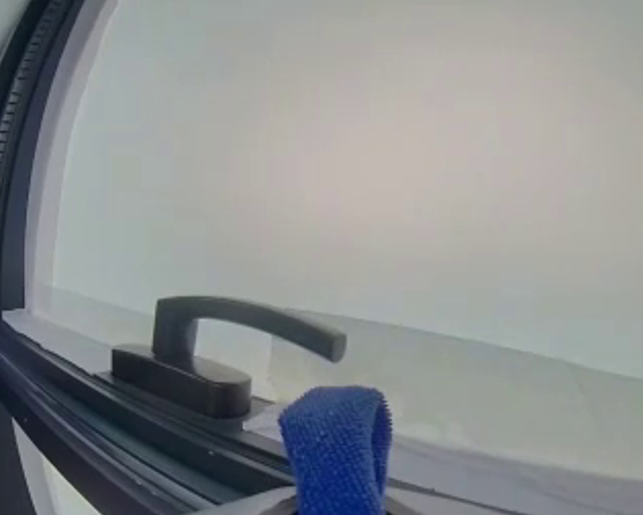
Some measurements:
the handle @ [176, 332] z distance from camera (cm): 17.2
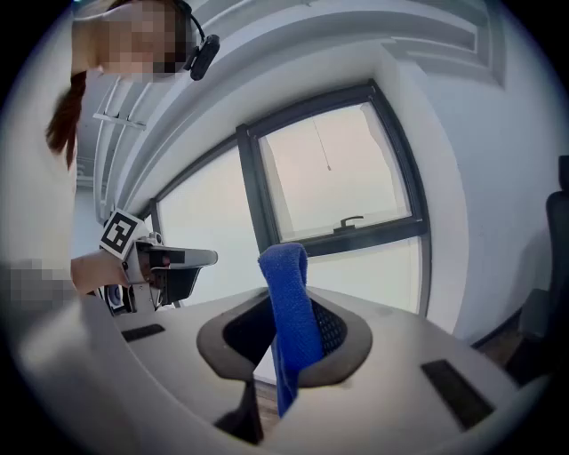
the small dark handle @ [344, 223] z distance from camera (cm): 68.8
